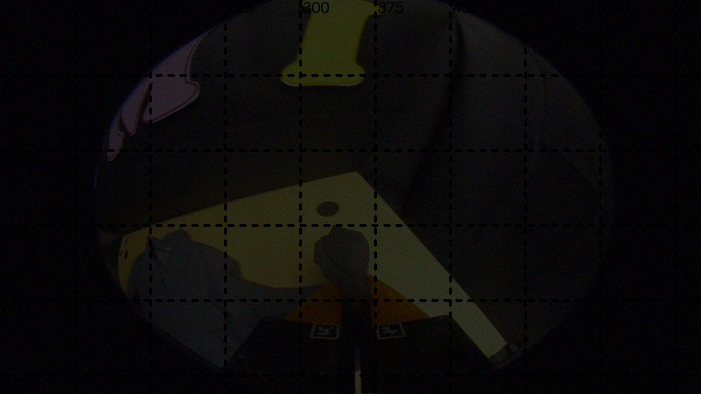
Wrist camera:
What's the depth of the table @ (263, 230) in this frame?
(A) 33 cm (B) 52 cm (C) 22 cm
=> A
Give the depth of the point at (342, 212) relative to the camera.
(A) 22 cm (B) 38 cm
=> B
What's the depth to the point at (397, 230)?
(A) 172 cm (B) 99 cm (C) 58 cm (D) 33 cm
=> D
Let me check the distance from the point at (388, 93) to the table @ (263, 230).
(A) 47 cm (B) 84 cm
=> A
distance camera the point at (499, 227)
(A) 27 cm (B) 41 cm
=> B
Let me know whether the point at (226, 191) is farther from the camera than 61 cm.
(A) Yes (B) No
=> B
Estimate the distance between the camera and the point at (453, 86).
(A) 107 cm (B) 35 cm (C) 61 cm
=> B
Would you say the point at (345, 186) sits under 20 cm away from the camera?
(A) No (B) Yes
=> A
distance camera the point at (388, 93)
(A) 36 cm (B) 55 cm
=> A
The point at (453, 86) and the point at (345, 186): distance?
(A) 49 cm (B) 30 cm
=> A
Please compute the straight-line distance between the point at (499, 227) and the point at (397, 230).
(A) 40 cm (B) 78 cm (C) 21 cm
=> A
